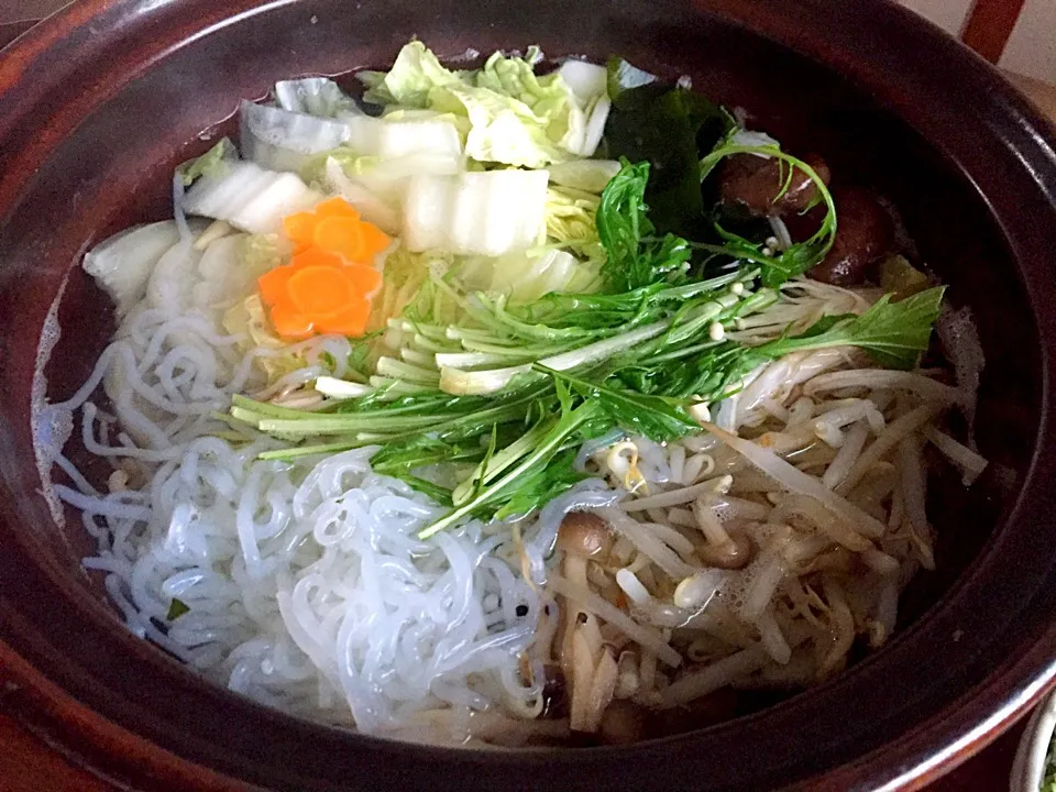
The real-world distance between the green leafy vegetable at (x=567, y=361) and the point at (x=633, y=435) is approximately 2.5 cm.
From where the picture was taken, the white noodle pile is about 31.7 cm away.
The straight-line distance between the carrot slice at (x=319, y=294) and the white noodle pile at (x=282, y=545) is 6.9 cm.
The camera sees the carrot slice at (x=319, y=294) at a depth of 34.1 cm.
